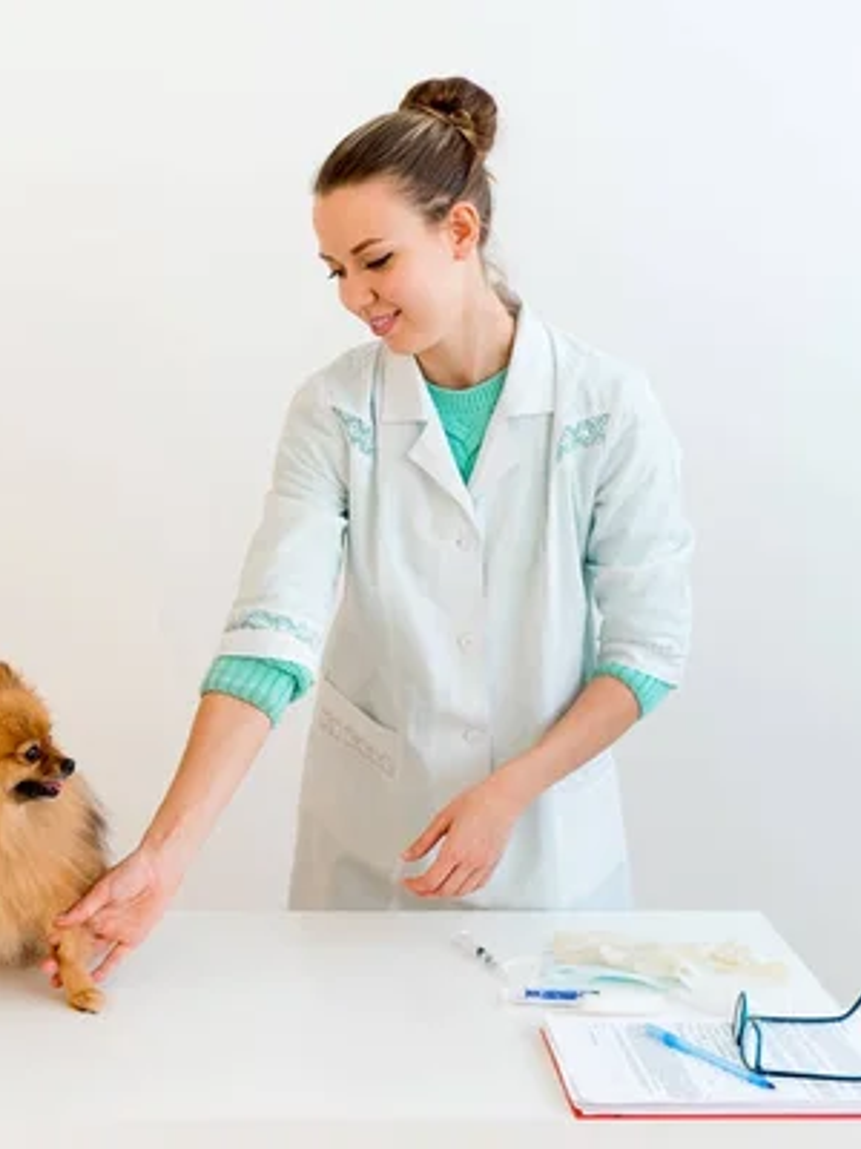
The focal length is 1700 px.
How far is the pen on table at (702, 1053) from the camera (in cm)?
160.6
